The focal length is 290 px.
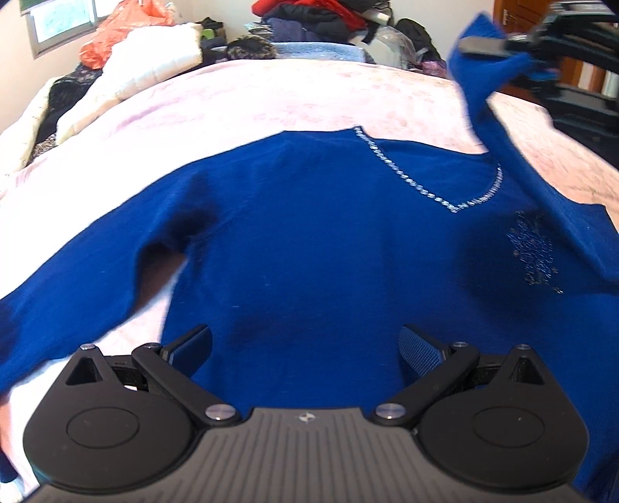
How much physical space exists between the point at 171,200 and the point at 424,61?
2.076 meters

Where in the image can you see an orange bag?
[115, 35]

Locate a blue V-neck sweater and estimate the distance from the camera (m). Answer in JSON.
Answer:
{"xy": [317, 231], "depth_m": 0.219}

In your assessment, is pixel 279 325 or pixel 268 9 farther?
pixel 268 9

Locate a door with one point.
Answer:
[514,15]

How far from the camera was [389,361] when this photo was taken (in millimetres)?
152

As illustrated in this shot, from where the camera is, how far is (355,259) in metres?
0.201

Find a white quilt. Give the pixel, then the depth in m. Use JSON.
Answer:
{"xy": [154, 58], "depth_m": 0.537}

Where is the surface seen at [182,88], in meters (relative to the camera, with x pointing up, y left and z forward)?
(0.342, 0.254, 0.480)

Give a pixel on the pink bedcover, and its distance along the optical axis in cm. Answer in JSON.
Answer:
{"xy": [270, 101], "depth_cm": 41.1}

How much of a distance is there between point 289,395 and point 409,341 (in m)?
0.069

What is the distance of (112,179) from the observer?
28.6cm

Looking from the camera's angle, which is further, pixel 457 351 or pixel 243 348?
pixel 243 348

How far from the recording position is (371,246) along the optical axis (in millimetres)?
208

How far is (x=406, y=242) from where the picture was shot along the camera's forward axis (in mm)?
211

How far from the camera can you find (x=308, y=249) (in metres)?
0.207

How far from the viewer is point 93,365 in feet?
0.242

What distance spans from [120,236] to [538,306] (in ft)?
1.166

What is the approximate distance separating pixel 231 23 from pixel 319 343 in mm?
2901

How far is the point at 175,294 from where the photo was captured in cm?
18.0

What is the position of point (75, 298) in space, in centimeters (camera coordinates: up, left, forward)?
(-3.4, 18.9, 17.8)
